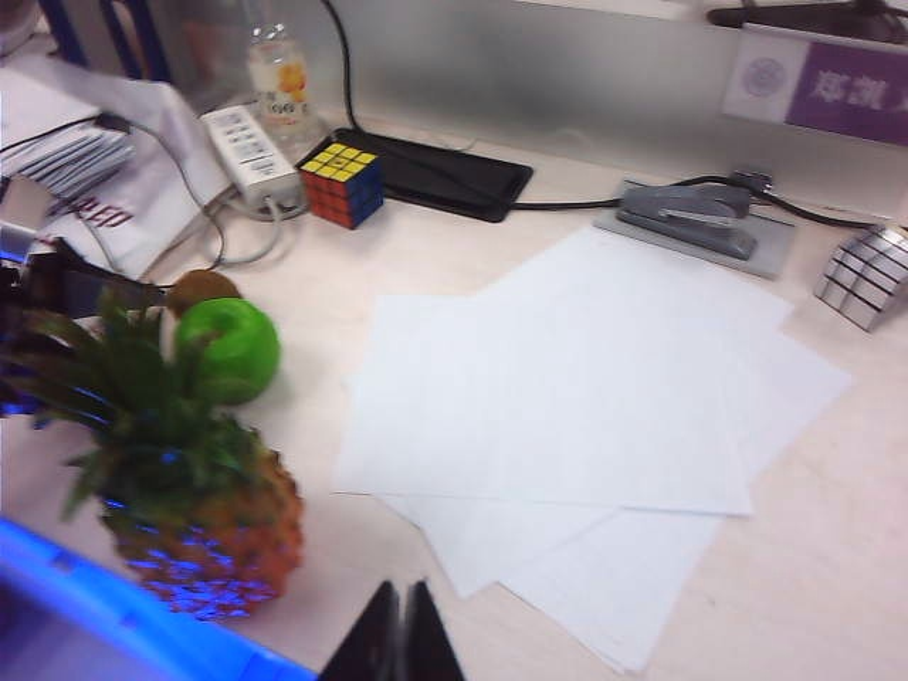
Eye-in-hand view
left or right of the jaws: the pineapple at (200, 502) left
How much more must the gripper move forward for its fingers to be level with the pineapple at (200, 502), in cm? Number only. 17.5
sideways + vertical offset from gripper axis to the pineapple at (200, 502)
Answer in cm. 12.9 left, then 16.4 down
